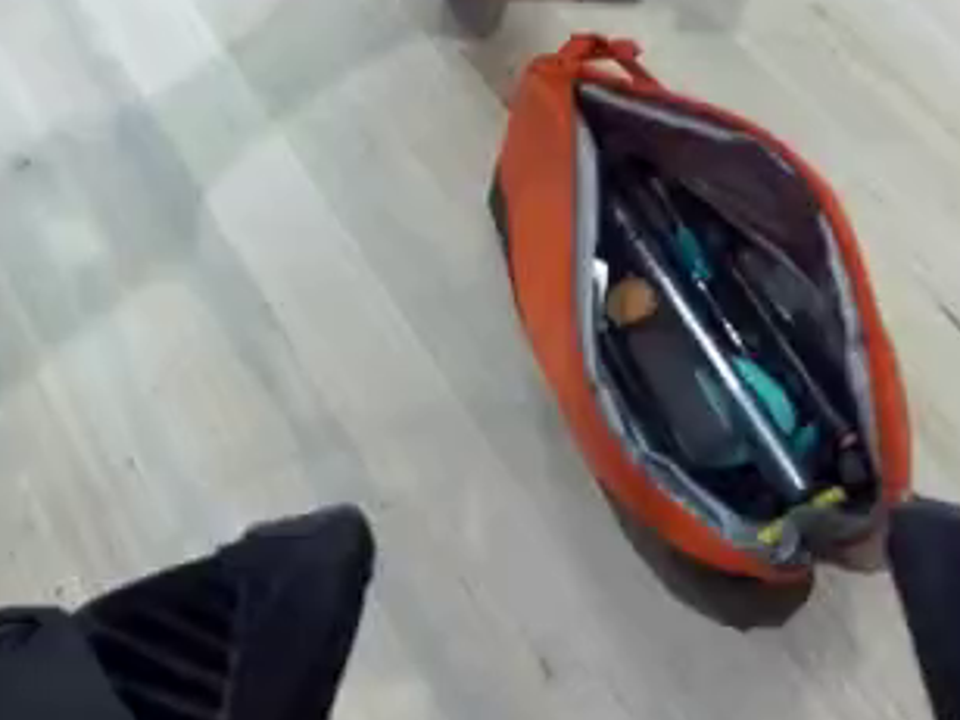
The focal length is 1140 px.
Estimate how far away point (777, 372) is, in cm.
41.7
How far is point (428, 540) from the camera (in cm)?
44.2
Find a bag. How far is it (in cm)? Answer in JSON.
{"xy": [696, 325], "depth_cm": 41.9}
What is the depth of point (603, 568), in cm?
43.0
